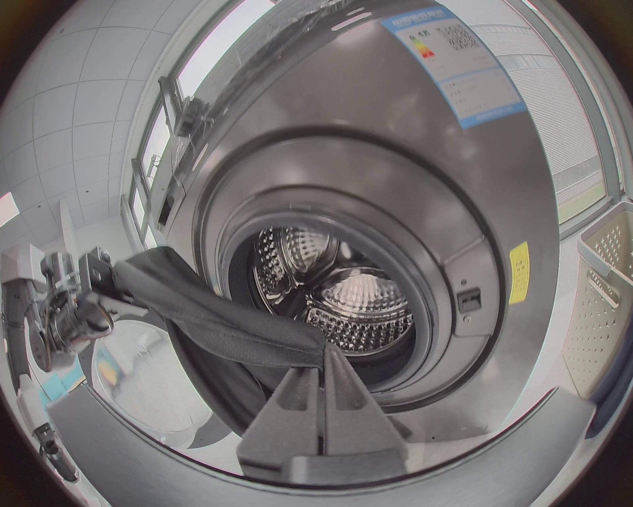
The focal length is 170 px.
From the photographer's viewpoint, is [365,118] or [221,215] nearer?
[365,118]

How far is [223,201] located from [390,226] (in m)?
0.20

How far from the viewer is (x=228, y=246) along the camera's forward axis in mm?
224

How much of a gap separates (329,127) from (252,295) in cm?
31.6

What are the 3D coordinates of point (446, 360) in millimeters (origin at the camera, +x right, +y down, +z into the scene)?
(155, 129, 151)

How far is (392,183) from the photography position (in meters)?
0.12

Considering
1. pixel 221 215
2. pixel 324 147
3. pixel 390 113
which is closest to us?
pixel 390 113

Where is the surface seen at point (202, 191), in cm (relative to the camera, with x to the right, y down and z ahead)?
(-16.3, -8.6, 20.8)

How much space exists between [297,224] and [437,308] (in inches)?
6.26

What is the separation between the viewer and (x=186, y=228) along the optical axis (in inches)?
10.34

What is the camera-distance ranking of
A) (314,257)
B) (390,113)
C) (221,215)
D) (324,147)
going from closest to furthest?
1. (390,113)
2. (324,147)
3. (221,215)
4. (314,257)

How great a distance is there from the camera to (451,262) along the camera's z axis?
0.398 feet

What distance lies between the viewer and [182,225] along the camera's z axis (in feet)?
0.87

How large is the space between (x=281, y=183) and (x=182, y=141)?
195mm

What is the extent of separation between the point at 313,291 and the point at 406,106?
55.8cm

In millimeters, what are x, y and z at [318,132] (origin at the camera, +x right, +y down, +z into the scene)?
(1, -99, 123)

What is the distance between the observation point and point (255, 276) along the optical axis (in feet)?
1.10

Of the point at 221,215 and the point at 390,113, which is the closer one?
the point at 390,113

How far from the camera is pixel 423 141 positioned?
0.10 m

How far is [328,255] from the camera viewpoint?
0.50m

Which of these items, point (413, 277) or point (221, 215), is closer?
point (413, 277)

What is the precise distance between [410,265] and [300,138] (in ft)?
0.48

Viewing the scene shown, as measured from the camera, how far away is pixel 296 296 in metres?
0.54
